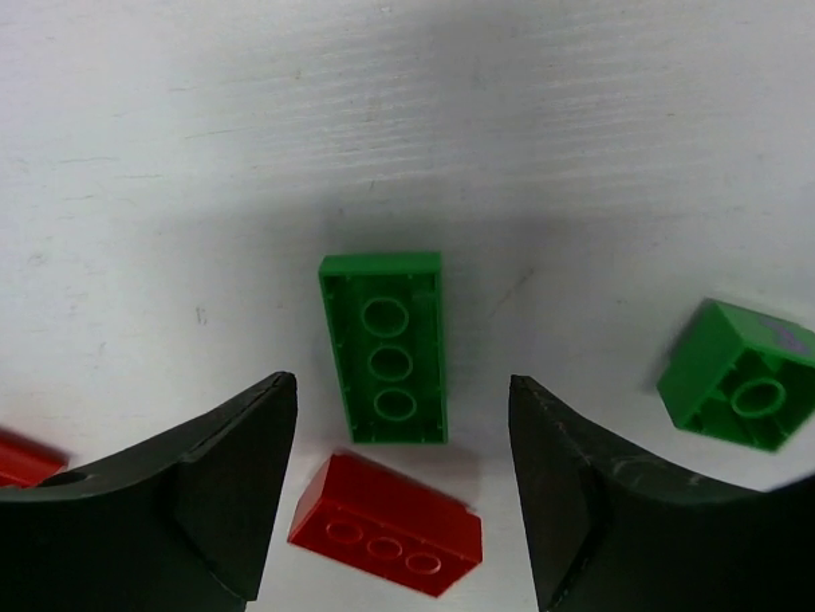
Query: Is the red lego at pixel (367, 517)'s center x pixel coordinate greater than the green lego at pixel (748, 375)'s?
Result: No
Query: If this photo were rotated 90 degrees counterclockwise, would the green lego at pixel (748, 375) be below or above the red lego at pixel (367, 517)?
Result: Above
